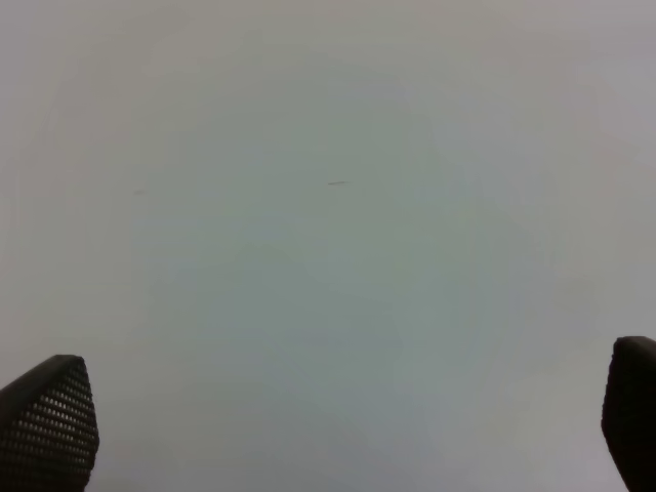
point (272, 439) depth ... 35.6 cm
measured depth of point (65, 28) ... 54.1 cm
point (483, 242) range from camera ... 42.6 cm
